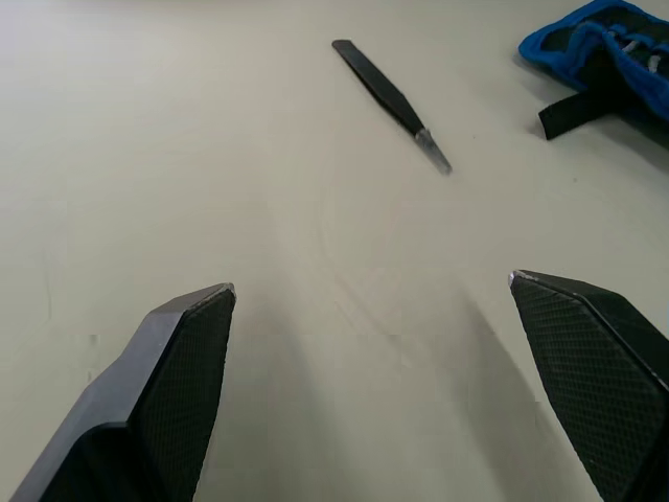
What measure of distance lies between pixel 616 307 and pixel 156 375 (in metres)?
0.077

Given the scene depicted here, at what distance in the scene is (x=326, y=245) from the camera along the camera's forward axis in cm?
13.6

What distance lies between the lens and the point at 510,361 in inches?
4.46

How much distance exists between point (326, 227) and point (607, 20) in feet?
0.727

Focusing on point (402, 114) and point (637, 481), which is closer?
point (637, 481)

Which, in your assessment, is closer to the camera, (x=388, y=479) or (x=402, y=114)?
(x=388, y=479)

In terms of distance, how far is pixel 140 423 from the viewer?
57 millimetres

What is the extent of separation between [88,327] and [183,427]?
0.197 ft

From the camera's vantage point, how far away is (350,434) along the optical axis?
0.100 m

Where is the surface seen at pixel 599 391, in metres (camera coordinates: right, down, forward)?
(0.045, 0.024, 0.068)

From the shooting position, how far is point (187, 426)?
70 mm

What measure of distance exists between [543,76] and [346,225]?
6.55 inches

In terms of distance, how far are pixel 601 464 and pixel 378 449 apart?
47 millimetres

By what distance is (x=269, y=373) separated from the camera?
0.106 meters

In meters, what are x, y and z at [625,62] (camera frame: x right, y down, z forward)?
(0.131, -0.084, 0.183)

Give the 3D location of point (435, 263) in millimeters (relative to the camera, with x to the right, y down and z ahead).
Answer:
(33, 4, 135)

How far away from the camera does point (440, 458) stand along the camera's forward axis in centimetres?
9.8

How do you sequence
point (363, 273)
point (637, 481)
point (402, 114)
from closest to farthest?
point (637, 481) → point (363, 273) → point (402, 114)

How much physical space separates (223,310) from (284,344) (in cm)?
2.8

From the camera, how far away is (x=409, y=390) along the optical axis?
10.8 cm

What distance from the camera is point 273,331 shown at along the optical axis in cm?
11.5

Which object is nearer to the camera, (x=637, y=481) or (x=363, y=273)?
(x=637, y=481)

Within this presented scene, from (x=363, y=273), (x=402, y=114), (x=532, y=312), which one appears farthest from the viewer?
(x=402, y=114)
